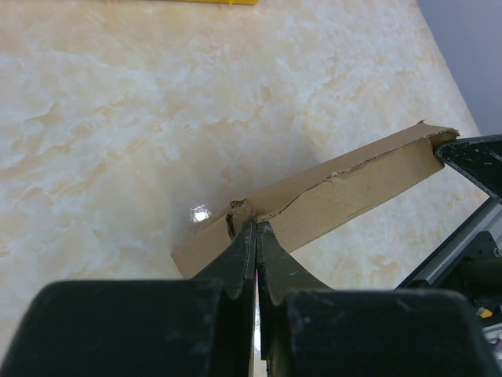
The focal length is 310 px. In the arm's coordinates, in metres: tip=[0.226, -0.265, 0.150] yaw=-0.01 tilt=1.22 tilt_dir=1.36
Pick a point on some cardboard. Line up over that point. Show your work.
Cardboard: at (307, 204)
Where the gripper would land: (181, 252)
Offset right in the image ≈ 0.033 m
Offset up in the image ≈ 0.016 m
Image right, in the arm's axes = (cos(yaw), sin(yaw)) = (cos(-0.01), sin(-0.01)) = (1.000, -0.010)
Image up, in the arm's axes = (-sin(yaw), cos(yaw)) = (0.010, 1.000)
Move = offset right × image right + offset up × image up = 0.033 × (1.000, -0.010) + 0.016 × (0.010, 1.000) = (0.033, 0.016) m
Goal = tip + move = (0.226, -0.265) + (0.033, 0.016) = (0.259, -0.249) m
Distance to move = √(0.033² + 0.016²) = 0.037 m
Lined up to begin with (within 0.02 m)? 0.037 ≥ 0.02, so no
